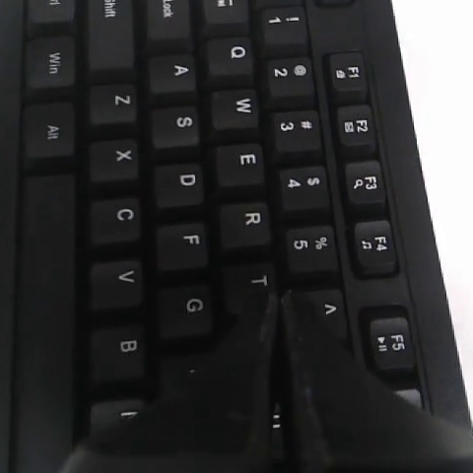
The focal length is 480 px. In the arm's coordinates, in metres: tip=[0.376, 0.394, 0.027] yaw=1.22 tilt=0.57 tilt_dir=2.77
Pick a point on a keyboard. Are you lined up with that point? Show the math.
Keyboard: pixel (184, 162)
Spot straight below the gripper: (275, 348)
Error right in the image ≈ -0.029 m
Error up in the image ≈ 0.056 m
Image right, in the arm's axes = (cos(yaw), sin(yaw)) = (cos(1.22), sin(1.22)) = (0.344, 0.939)
Image up, in the arm's axes = (-sin(yaw), cos(yaw)) = (-0.939, 0.344)
Move = error right × image right + error up × image up = -0.029 × (0.344, 0.939) + 0.056 × (-0.939, 0.344) = (-0.063, -0.008) m
Goal = tip + move = (0.376, 0.394) + (-0.063, -0.008) = (0.313, 0.386) m
Distance to move = √((-0.063)² + (-0.008)²) = 0.064 m
Lined up (within 0.02 m)? 0.064 ≥ 0.02, so no
